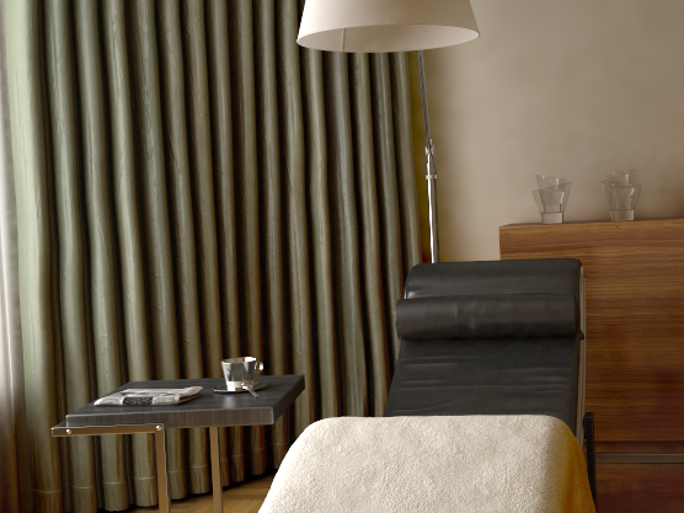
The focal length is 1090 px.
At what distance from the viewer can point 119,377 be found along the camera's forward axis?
12.3ft

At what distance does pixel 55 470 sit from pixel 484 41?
2320 mm

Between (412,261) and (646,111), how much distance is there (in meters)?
1.12

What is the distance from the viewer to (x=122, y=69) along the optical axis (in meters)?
3.72

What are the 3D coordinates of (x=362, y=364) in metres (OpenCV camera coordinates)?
(0.08, 0.42, 4.22)

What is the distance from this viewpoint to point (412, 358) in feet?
11.1

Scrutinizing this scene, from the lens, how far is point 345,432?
8.00 ft

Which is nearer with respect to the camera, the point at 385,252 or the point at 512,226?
the point at 512,226

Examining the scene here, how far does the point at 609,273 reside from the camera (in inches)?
155

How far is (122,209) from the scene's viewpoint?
12.3 ft

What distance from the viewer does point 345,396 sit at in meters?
4.25

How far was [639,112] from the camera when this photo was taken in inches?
169

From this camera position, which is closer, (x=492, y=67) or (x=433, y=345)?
(x=433, y=345)

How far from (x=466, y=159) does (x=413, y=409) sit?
5.23 feet

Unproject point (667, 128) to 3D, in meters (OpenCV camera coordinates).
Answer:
(1.31, -0.51, 4.26)

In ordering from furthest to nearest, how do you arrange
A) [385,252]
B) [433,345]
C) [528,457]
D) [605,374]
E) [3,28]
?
[385,252] → [605,374] → [3,28] → [433,345] → [528,457]

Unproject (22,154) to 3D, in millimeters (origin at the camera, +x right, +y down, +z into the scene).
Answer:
(-1025, -331, 3633)

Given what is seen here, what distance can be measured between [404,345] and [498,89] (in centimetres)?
146

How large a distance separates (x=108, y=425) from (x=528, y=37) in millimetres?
2483

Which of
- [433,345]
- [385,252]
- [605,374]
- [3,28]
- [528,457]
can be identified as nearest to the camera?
[528,457]

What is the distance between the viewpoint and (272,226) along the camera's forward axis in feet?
13.4

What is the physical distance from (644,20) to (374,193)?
129cm

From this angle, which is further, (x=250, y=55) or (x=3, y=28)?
(x=250, y=55)
